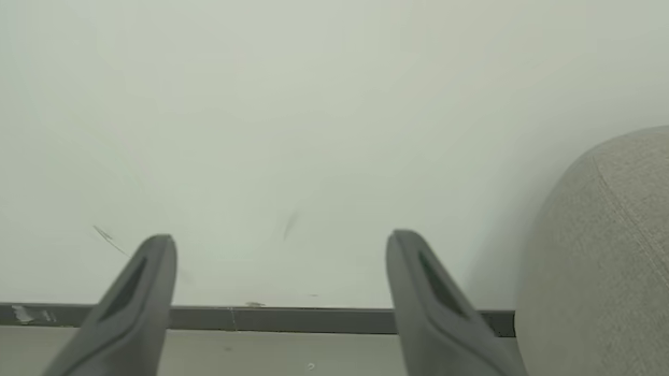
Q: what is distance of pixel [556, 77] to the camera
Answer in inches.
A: About 20.9 inches.
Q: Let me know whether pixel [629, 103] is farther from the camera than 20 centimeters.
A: Yes
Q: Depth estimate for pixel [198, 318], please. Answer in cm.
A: It's 74.0 centimeters away.
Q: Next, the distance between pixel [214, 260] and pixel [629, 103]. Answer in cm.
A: Roughly 48.0 centimeters.
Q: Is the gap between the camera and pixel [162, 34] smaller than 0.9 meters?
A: Yes
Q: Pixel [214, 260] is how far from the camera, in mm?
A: I'd estimate 685 millimeters.
